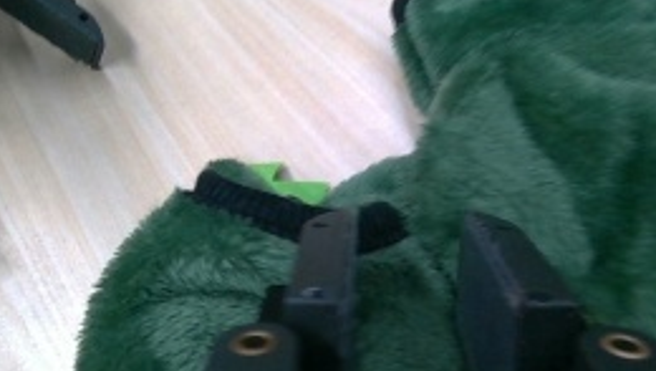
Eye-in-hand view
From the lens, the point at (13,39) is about 0.24 meters away.
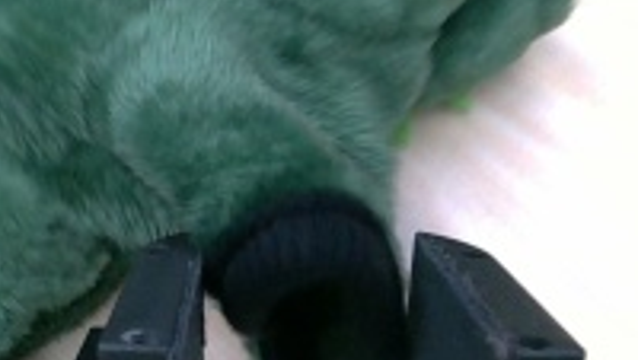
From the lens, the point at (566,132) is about 0.20 meters away.
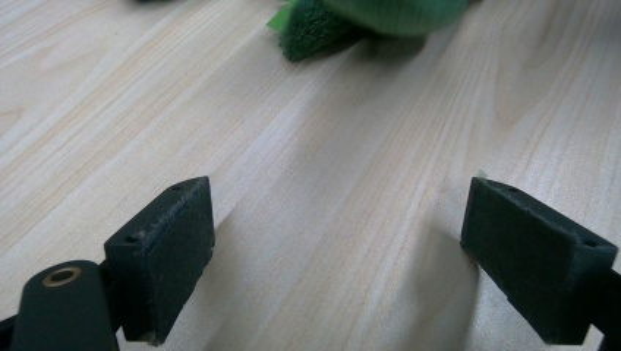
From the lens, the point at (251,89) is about 0.13 meters away.
